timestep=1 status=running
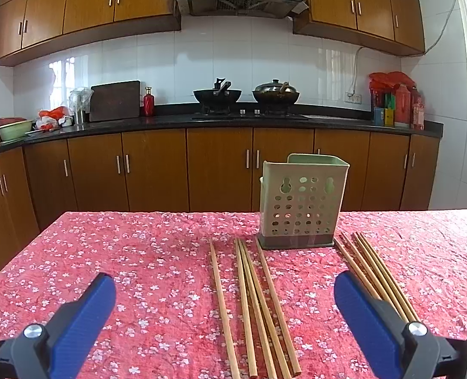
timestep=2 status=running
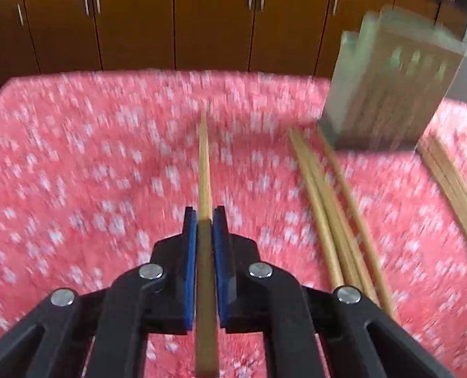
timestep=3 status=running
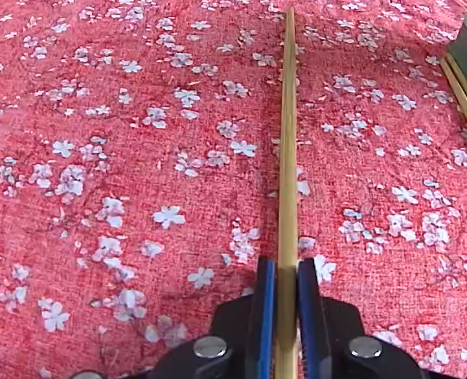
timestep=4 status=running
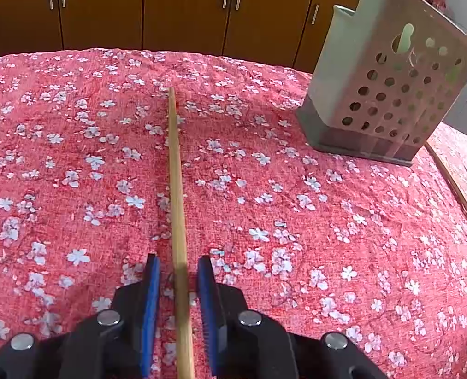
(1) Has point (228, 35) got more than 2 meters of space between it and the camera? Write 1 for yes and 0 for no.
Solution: 0
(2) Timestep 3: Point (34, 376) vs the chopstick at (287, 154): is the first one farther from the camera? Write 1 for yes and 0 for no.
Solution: 0
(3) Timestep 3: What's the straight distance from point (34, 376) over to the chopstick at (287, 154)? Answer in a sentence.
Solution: The actual distance between point (34, 376) and the chopstick at (287, 154) is close to 0.12 meters.
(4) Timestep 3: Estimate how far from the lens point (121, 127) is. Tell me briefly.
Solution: The camera's distance to point (121, 127) comes out to 0.17 meters.
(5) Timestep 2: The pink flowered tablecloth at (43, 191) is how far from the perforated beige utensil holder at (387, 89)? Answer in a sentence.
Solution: As the crow flies, the perforated beige utensil holder at (387, 89) to the pink flowered tablecloth at (43, 191) is 0.32 meters.
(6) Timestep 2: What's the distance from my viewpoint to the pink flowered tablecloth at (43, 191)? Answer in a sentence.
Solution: The estimated depth of the pink flowered tablecloth at (43, 191) from the camera is 0.21 meters.
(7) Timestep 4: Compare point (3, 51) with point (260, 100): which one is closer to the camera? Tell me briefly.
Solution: Depth-wise, of point (3, 51) and point (260, 100), the nearer is point (260, 100).
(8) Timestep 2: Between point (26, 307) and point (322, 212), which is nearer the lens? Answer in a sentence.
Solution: Out of point (322, 212) and point (26, 307), closest to the camera is point (26, 307).
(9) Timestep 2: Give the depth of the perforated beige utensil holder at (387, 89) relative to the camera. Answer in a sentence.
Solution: The perforated beige utensil holder at (387, 89) sits 0.22 meters from the camera.
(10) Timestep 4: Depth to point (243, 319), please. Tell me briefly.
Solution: In camera coordinates, point (243, 319) has a depth of 0.08 meters.
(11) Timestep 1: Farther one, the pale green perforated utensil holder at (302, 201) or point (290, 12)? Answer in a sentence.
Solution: Looking at the pale green perforated utensil holder at (302, 201) and point (290, 12), the one further back is point (290, 12).
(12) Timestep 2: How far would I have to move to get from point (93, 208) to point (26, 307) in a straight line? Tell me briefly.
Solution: The straight-line distance between point (93, 208) and point (26, 307) is 0.10 meters.
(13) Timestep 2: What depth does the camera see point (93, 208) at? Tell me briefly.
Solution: Point (93, 208) sits 0.21 meters from the camera.
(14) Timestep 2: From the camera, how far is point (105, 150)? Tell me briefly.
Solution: The z-distance from the camera to point (105, 150) is 0.25 meters.
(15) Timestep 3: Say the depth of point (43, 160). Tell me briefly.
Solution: Along the camera's viewing axis, point (43, 160) is 0.15 meters out.
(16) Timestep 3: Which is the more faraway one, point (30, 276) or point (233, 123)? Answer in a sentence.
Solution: Checking point (30, 276) against point (233, 123), the farther from the camera turns out to be point (233, 123).
